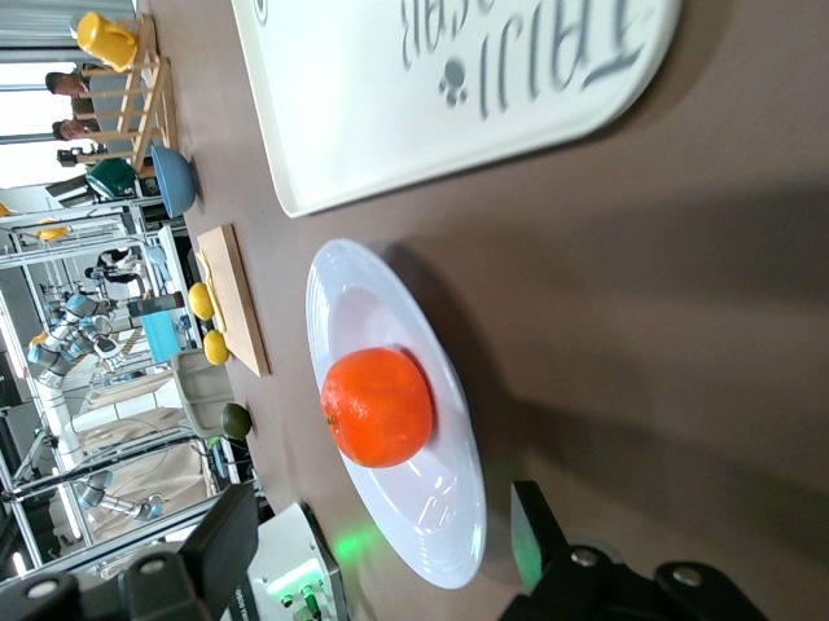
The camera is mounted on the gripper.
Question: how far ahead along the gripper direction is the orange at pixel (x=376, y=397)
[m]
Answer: 0.124 meters or so.

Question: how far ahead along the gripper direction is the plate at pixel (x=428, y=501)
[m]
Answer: 0.150 meters or so.

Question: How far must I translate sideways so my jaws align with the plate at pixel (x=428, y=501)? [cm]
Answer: I'd say 1.9 centimeters right.

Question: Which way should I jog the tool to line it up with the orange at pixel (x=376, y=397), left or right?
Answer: That's left.

